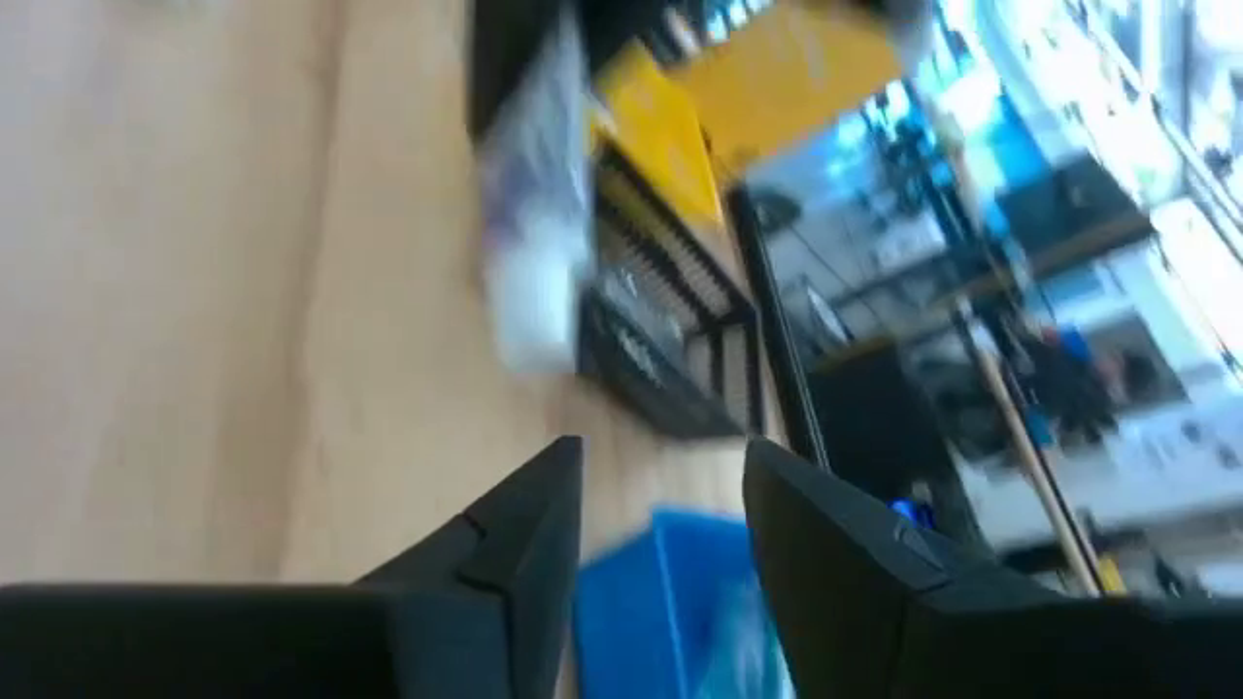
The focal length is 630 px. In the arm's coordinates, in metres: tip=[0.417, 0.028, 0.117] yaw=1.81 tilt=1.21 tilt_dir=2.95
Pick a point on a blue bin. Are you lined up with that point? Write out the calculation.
Blue bin: pixel (653, 583)
Spot straight below the gripper: (313, 605)
Error right in the picture ≈ 0.092 m
Error up in the picture ≈ 0.018 m
Picture right, in the arm's axes = (cos(yaw), sin(yaw)) = (cos(1.81), sin(1.81)) = (-0.237, 0.972)
Picture up, in the arm's axes = (-sin(yaw), cos(yaw)) = (-0.972, -0.237)
Move = error right * picture right + error up * picture up = 0.092 * (-0.237, 0.972) + 0.018 * (-0.972, -0.237) = (-0.039, 0.085) m
Target = tip + move = (0.417, 0.028) + (-0.039, 0.085) = (0.378, 0.113) m
Distance to move = sqrt((-0.039)^2 + 0.085^2) = 0.094 m
Lined up (within 0.02 m)? 0.094 >= 0.02, so no
